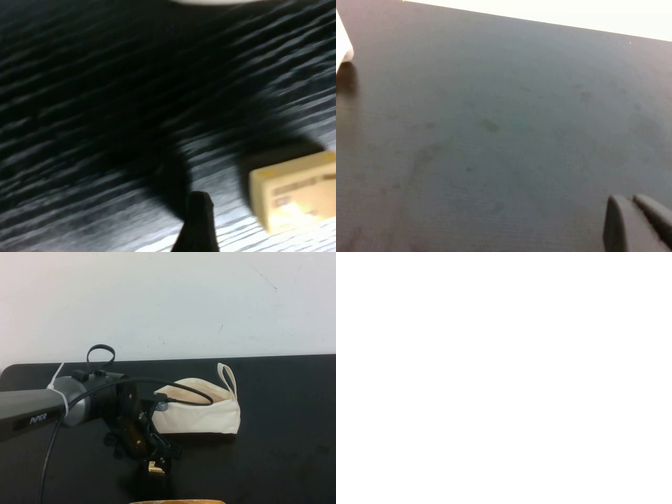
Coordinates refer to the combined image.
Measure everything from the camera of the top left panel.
- What's the range from the camera to the eraser at (296, 189), in inches?
- roughly 4.7 inches
- What distance is there between pixel (130, 159) and the eraser at (296, 189), in inches?
- roughly 2.3 inches
- What distance separates pixel (173, 213) from the camera, in inches?
- roughly 5.0 inches
- What is the depth value of pixel (216, 150), in inches?
- roughly 4.8 inches
